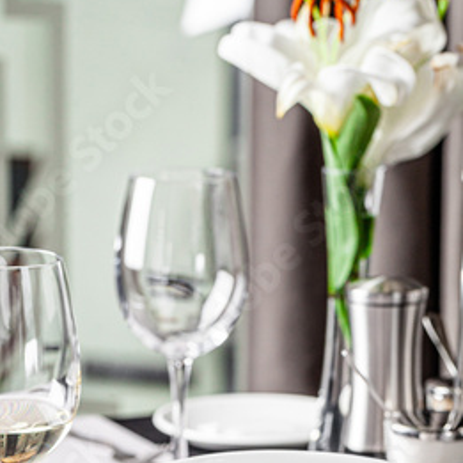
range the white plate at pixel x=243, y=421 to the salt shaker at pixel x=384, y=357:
0.2 m
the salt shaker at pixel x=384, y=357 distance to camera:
1.4 m
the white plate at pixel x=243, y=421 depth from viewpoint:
1.6 m
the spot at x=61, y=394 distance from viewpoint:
1.1 m
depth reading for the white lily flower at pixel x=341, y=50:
1.4 m
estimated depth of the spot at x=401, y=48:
1.4 m
